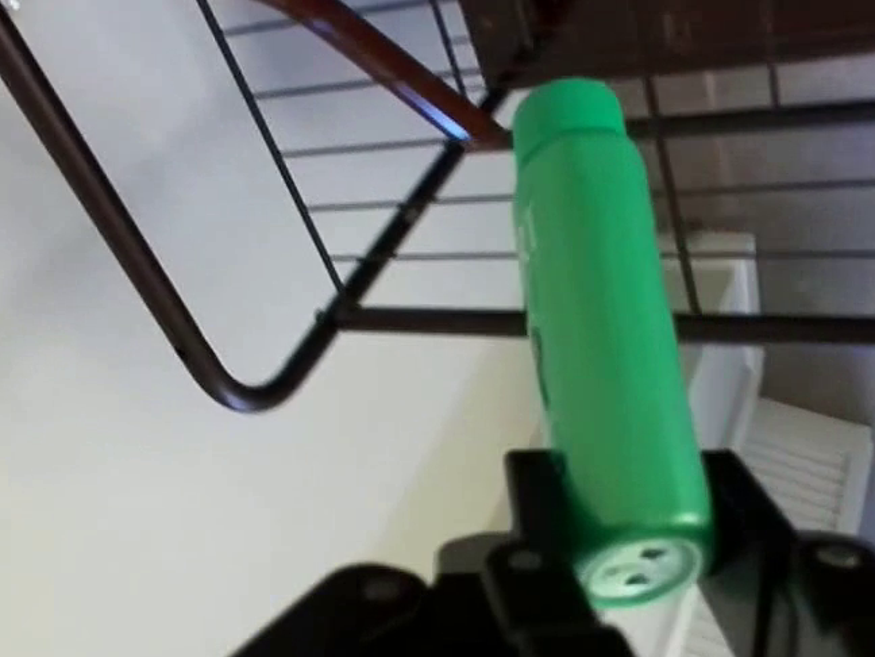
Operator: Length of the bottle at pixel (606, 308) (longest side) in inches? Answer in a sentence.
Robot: The length of the bottle at pixel (606, 308) is about 3.8 inches.
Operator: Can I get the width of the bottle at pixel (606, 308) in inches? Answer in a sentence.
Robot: The bottle at pixel (606, 308) is roughly 0.9 inches across.
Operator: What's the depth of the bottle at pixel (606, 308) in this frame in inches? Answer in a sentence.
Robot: The image puts the bottle at pixel (606, 308) at a depth of 6.3 inches.
